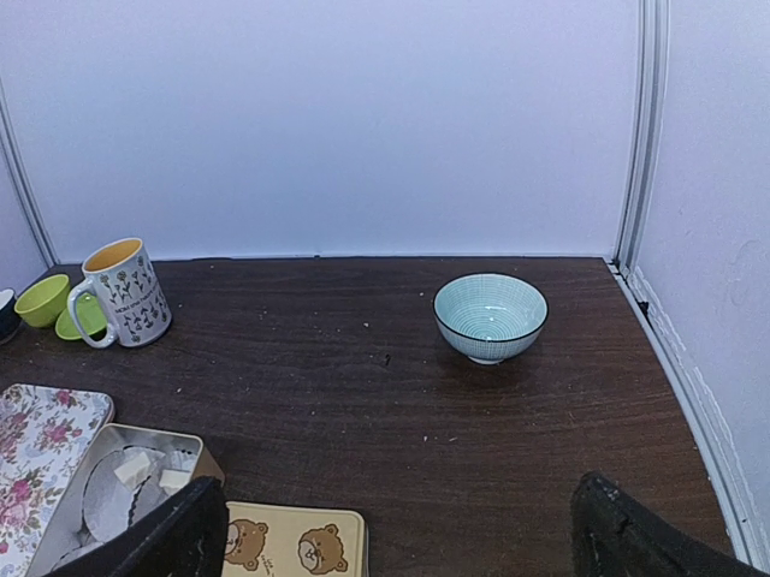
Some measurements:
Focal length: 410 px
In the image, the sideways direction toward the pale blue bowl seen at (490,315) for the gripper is right.
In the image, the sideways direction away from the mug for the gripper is right.
